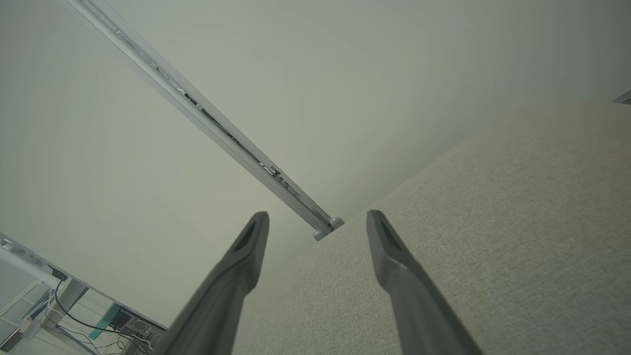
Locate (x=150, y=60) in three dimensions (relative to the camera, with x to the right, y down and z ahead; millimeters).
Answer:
(-403, -338, 584)

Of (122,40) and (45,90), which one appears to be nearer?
(122,40)

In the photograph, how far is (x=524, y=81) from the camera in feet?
1.855

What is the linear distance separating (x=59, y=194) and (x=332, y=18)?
1007 millimetres

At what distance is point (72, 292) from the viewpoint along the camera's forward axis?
43.64 inches

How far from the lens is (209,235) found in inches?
33.81

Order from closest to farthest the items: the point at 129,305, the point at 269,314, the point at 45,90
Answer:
the point at 269,314 < the point at 45,90 < the point at 129,305

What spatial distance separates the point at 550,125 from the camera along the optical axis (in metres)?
0.301

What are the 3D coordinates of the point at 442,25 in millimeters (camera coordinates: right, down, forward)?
(282, -380, 521)

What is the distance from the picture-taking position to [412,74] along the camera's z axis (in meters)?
0.576

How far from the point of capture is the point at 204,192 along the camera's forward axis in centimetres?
76.9

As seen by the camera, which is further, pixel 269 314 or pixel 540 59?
pixel 540 59

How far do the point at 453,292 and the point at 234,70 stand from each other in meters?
0.635

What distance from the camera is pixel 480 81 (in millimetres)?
574

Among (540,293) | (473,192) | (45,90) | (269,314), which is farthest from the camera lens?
(45,90)

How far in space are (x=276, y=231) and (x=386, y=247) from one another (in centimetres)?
77.1

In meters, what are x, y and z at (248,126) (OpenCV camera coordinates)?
(-0.180, -0.196, 0.664)

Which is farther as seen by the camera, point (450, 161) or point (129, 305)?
point (129, 305)

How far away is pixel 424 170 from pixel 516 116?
0.512 ft

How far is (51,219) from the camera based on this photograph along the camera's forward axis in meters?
0.844

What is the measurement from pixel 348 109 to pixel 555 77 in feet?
1.655

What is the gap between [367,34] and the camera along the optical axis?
0.540 metres

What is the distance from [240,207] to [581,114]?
2.555 feet
